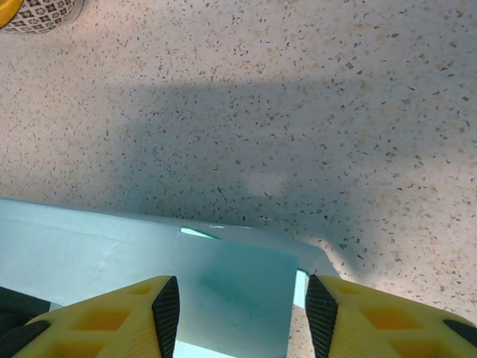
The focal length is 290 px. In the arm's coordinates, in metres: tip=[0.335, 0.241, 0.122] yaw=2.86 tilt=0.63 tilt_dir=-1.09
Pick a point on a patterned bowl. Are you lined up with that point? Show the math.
Patterned bowl: at (22, 16)
Spot straight below the gripper: (253, 283)
Gap right in the image ≈ -0.227 m
Gap up in the image ≈ 0.170 m
Image right, in the arm's axes = (cos(yaw), sin(yaw)) = (cos(2.86), sin(2.86)) = (-0.961, 0.278)
Image up, in the arm's axes = (-sin(yaw), cos(yaw)) = (-0.278, -0.961)
Move = gap right · image right + gap up · image up = -0.227 · (-0.961, 0.278) + 0.170 · (-0.278, -0.961) = (0.171, -0.226) m
New position = tip + move = (0.335, 0.241) + (0.171, -0.226) = (0.506, 0.015) m
Length of the move = √(0.171² + (-0.226)²) = 0.283 m
Lined up (within 0.02 m)? 0.283 ≥ 0.02, so no
